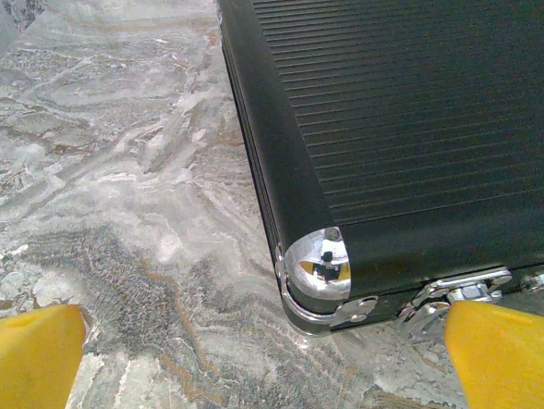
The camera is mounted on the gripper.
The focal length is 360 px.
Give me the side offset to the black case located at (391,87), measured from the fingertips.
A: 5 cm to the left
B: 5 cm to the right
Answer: B
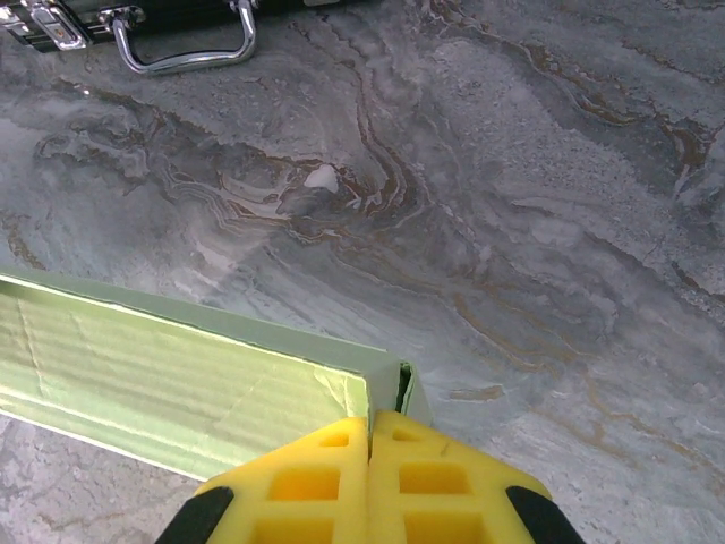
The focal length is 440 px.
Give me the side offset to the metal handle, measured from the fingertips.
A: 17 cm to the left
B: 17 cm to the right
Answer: A
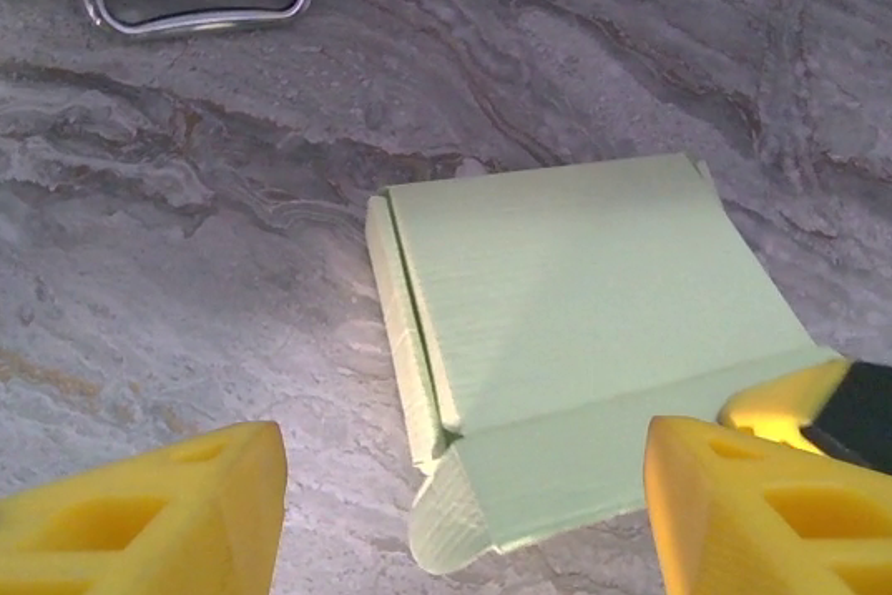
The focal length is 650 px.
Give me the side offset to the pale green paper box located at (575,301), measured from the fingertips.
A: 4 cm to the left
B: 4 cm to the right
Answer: B
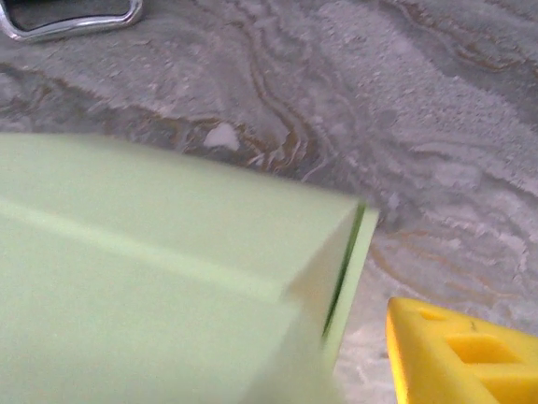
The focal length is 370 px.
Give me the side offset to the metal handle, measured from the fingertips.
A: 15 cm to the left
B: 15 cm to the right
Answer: A
